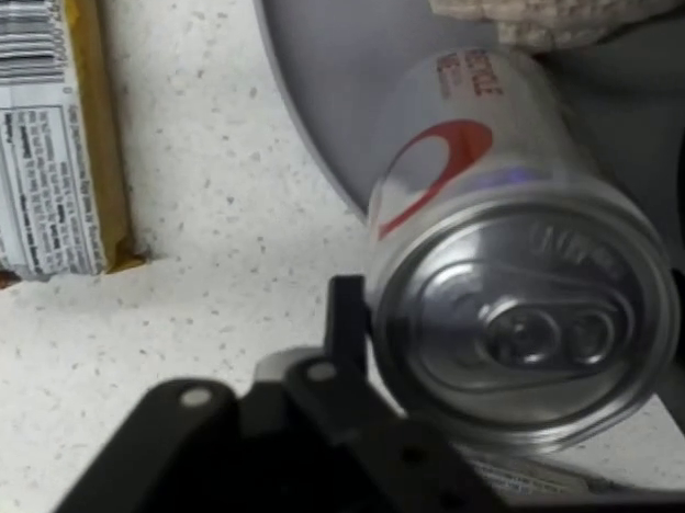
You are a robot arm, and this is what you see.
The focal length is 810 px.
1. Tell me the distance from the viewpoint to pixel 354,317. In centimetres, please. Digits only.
14
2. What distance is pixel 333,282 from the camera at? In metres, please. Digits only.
0.16
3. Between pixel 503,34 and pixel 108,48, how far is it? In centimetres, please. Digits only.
12
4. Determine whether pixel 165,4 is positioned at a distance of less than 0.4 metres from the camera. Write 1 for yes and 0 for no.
1
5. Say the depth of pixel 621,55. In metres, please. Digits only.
0.24
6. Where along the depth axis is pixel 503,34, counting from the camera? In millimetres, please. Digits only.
228
